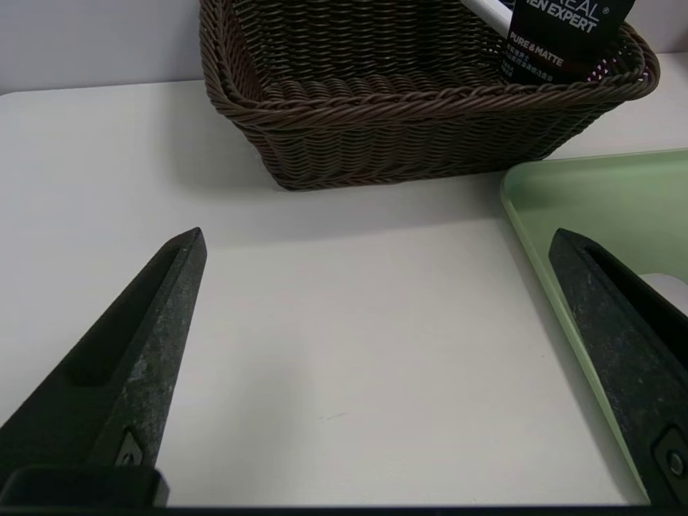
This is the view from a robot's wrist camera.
(1) Measure how far the spot at pixel (372,289) and the spot at pixel (46,153) are from each other. (Unit: inches) A rough figure will do. Spell it out.
Solution: twelve inches
(2) Need depth of the spot at pixel (479,466) from the camera. (Unit: inches) A rough figure will do. Spell it out.
Solution: ten inches
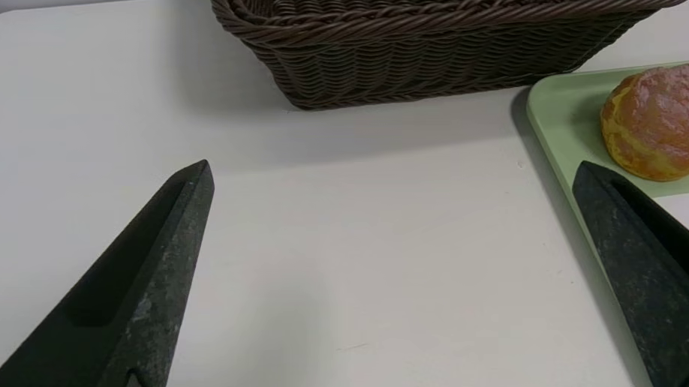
(3) Measure how far the spot at pixel (43,16) and the spot at pixel (363,172) are from each other. (Unit: inches) A rough figure will do. Spell it out.
Solution: thirteen inches
(4) Need depth of the spot at pixel (410,73) from the camera. (Unit: inches) A rough figure will do. Spell it out.
Solution: thirteen inches
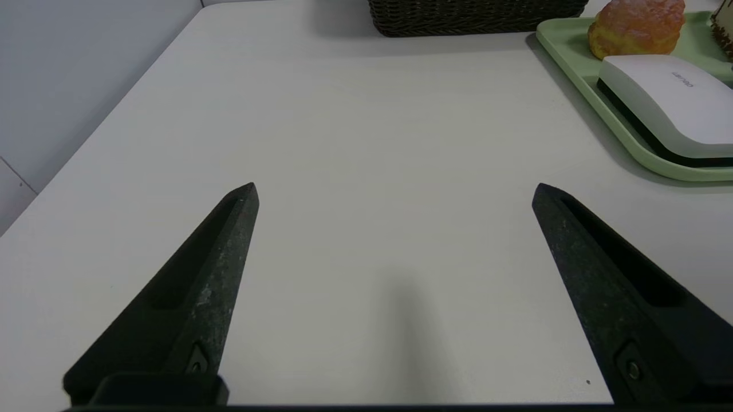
(5) Measure how far the spot at pixel (91,258) and the spot at pixel (415,301) are from each other. (Unit: inches) A rough figure will do. Spell it out.
Solution: eight inches
(6) Need depth of the spot at pixel (190,191) from the camera. (Unit: inches) A rough figure will do. Spell it out.
Solution: ten inches
